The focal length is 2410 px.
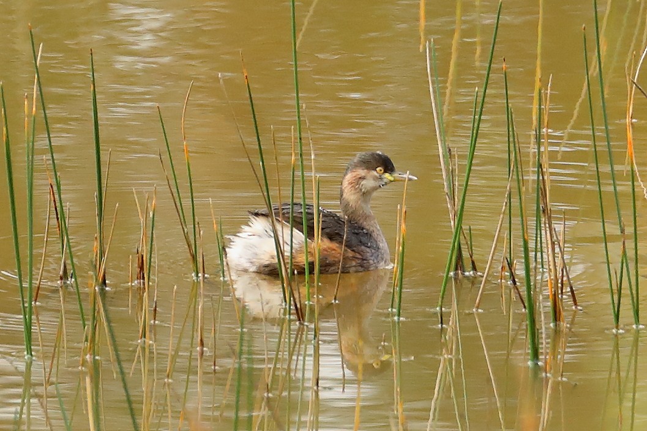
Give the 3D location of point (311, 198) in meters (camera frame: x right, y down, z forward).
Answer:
(-0.08, -0.12, 16.95)

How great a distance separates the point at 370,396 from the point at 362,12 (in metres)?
17.1

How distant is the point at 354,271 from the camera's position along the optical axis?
1435 cm

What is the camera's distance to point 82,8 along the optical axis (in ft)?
87.1

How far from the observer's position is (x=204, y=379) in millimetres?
9844

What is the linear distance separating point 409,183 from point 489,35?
7.38m

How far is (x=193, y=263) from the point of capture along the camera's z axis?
515 inches

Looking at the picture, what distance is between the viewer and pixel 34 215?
15109mm

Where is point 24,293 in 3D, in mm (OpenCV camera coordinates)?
(-1488, 390, 12016)

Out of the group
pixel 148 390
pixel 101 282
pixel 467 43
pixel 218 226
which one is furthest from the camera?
pixel 467 43

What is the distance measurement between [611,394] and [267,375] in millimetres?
1406

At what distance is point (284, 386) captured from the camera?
9.82 m

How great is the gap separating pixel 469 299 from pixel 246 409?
362 centimetres

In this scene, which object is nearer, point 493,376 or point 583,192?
point 493,376

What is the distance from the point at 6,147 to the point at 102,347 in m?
1.63

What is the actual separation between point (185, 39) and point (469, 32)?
2.95 meters

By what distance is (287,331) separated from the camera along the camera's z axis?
11.4 m

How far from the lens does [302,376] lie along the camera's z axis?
1011cm

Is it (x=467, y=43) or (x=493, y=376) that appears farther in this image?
(x=467, y=43)

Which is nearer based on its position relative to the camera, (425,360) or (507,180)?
(425,360)

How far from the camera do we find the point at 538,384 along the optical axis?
9961 millimetres

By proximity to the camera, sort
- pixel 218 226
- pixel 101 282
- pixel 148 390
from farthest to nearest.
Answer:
pixel 218 226 > pixel 101 282 > pixel 148 390

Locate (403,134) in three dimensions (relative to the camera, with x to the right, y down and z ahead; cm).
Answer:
(62, -63, 1875)
